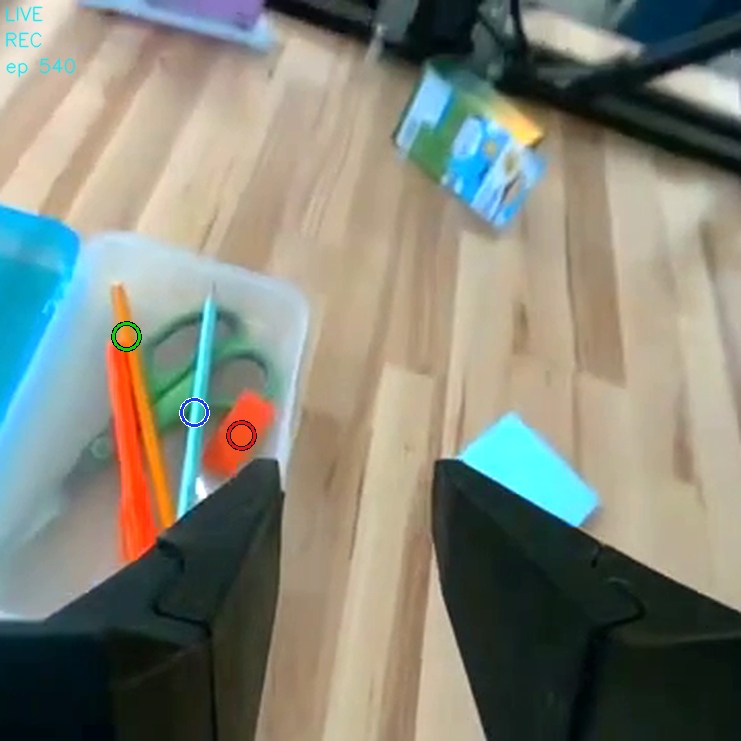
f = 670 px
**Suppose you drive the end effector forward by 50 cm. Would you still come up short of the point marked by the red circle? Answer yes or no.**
no

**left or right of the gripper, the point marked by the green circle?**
The answer is left.

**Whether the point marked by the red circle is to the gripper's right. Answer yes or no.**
no

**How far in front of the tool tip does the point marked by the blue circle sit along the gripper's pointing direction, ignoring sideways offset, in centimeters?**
22.6 cm or so.

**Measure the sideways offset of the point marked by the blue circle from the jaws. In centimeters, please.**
Roughly 7.0 cm to the left.

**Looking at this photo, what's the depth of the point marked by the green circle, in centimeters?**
Close to 35.4 cm.

